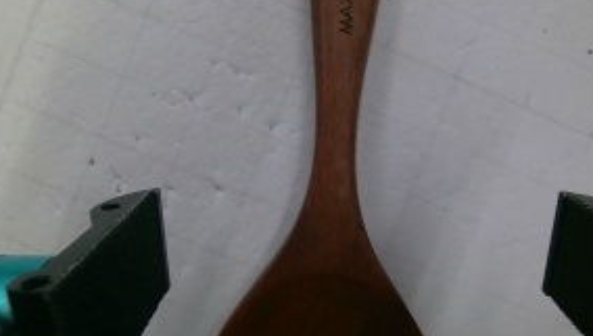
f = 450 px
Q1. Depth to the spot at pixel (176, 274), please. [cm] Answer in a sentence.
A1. From the lens, the spot at pixel (176, 274) is about 14.0 cm away.

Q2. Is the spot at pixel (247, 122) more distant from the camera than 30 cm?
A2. no

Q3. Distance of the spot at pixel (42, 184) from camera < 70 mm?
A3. no

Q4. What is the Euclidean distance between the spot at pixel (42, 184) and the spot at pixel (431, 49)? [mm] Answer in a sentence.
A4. The spot at pixel (42, 184) and the spot at pixel (431, 49) sit about 126 mm from each other.

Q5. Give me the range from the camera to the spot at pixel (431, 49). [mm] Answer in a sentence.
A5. The spot at pixel (431, 49) has a depth from the camera of 141 mm.

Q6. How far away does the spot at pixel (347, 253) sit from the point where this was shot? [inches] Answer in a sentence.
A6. In this image, the depth of the spot at pixel (347, 253) is roughly 5.0 in.

